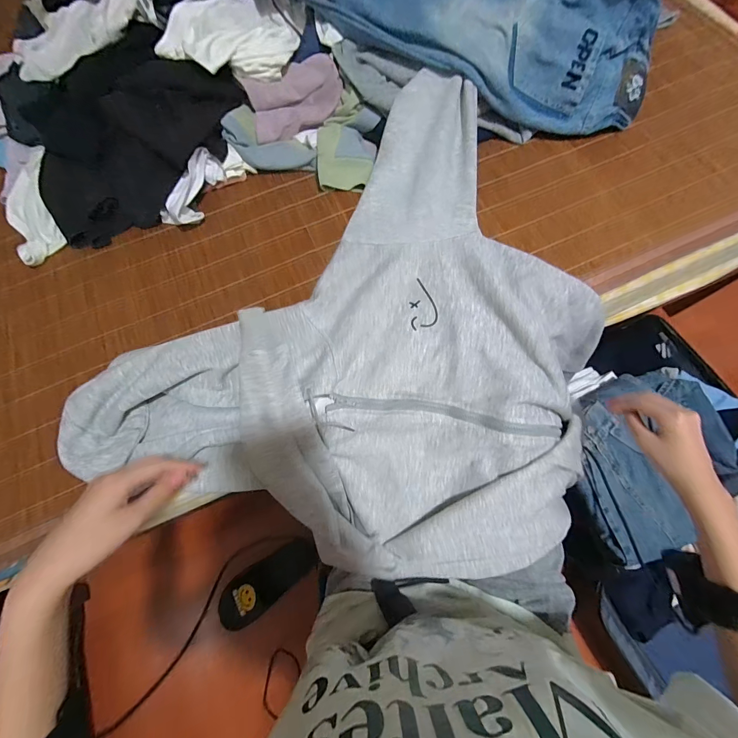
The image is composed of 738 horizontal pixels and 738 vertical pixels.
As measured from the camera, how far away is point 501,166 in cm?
57.3

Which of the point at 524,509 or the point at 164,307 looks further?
the point at 164,307

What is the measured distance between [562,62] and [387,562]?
2.564 ft

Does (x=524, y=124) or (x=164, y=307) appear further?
(x=524, y=124)

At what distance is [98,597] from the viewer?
2.651 feet

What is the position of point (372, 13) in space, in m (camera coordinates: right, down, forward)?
(0.006, -0.550, 0.521)

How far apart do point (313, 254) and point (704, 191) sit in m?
0.628

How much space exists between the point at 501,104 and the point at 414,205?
22.6 centimetres

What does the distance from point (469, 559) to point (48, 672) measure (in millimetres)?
407

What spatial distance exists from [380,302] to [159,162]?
41.2 centimetres

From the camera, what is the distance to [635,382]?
0.696m

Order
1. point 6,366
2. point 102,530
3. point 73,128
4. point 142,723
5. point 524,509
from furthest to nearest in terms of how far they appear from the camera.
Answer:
point 142,723 > point 73,128 > point 6,366 > point 524,509 > point 102,530

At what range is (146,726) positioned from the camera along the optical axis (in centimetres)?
70.0

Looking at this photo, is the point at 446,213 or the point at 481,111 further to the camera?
the point at 481,111

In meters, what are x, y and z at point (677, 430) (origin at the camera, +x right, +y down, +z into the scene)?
(0.330, 0.066, 0.358)

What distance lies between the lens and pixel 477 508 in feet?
1.418

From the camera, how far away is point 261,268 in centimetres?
52.4

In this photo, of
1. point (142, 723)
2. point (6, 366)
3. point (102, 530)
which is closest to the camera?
point (102, 530)

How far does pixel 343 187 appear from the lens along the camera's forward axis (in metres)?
0.562

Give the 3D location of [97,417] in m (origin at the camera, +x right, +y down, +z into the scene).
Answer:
(-0.338, 0.061, 0.421)

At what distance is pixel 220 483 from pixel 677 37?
113.2 centimetres

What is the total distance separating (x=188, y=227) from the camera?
0.553m

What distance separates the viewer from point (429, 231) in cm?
50.0
